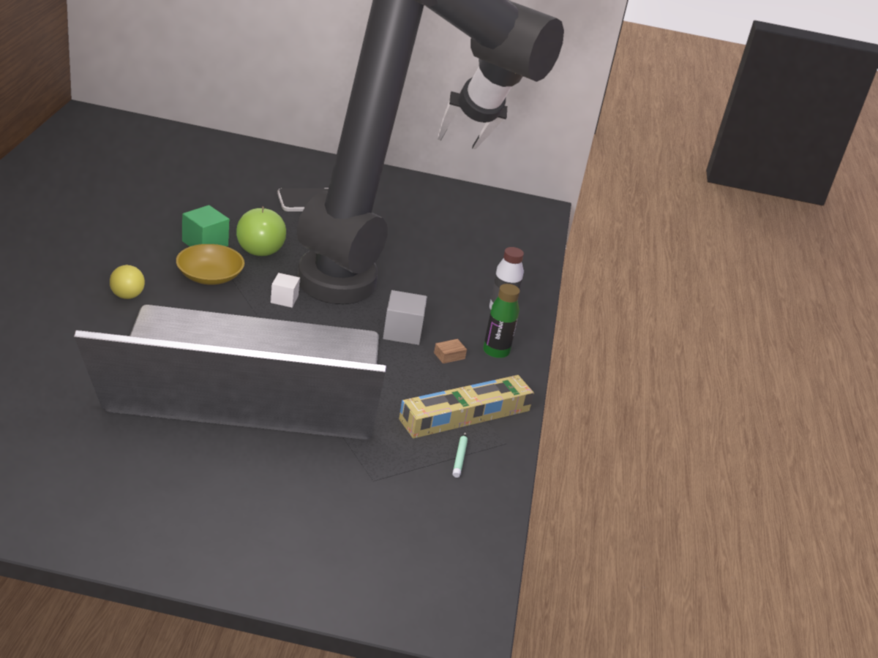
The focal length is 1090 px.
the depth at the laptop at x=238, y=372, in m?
About 1.3 meters from the camera.
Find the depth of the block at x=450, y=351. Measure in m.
Approximately 1.6 meters.
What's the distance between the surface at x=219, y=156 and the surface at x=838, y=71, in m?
Estimated: 2.8 meters.
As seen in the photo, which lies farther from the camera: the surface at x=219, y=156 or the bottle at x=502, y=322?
The surface at x=219, y=156 is the more distant one.
